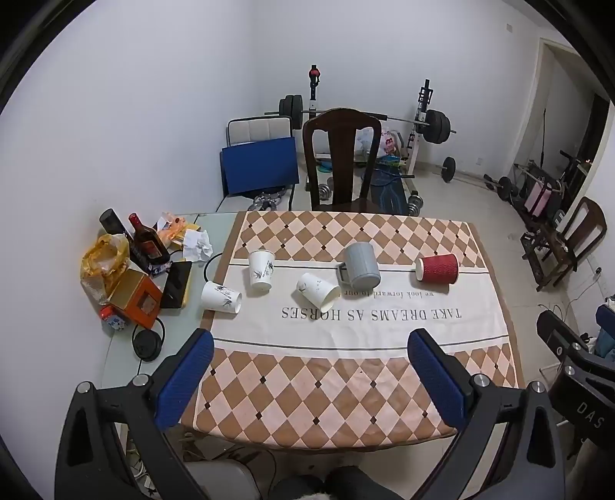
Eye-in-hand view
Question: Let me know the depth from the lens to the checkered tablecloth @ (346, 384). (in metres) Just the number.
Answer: 0.451

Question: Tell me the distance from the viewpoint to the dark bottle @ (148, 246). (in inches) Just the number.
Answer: 23.3

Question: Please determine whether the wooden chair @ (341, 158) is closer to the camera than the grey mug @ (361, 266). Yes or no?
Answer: no

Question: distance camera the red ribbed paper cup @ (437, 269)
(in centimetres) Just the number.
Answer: 55.7

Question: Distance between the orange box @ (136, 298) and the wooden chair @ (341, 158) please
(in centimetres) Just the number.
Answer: 109.9

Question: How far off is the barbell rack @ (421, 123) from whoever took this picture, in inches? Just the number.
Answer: 66.0

